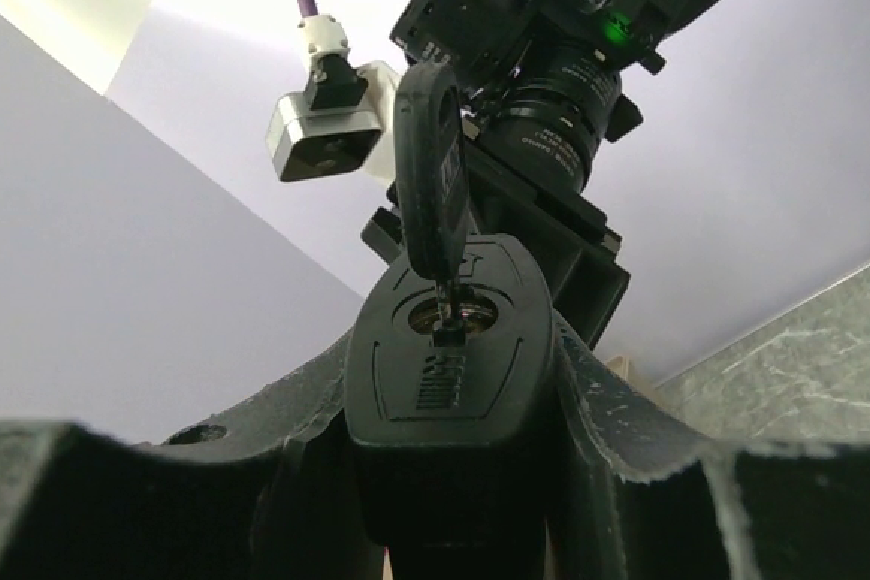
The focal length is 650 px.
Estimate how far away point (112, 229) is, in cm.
84.3
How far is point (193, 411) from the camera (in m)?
0.78
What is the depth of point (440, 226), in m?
0.09
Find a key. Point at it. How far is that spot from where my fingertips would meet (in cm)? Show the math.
Where the fingertips would meet: pixel (472, 319), depth ≈ 14.9 cm
Key: pixel (432, 187), depth ≈ 8.7 cm
Forward = object depth − fingertip depth = 8.7 − 14.9 = -6.2 cm
Right of the fingertips ≈ -0.3 cm
Down from the fingertips ≈ -2.5 cm
Straight-line distance = √(forward² + right² + down²) = √((-6.2)² + (-0.3)² + (-2.5)²) = 6.7 cm
